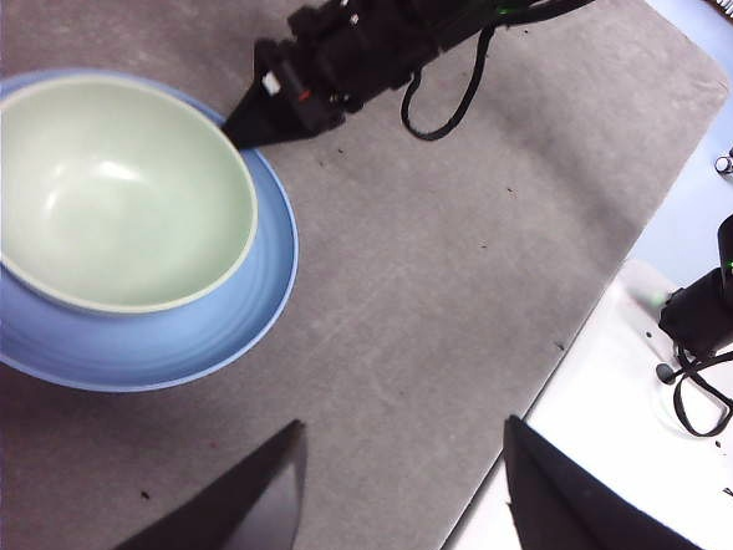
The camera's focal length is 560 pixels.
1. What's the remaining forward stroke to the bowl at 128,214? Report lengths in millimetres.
227
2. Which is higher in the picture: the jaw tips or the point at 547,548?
the jaw tips
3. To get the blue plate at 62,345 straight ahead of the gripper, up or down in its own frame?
down
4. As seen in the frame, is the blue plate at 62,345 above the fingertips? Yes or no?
yes
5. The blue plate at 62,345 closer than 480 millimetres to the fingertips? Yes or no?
yes
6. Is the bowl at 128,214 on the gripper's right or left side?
left
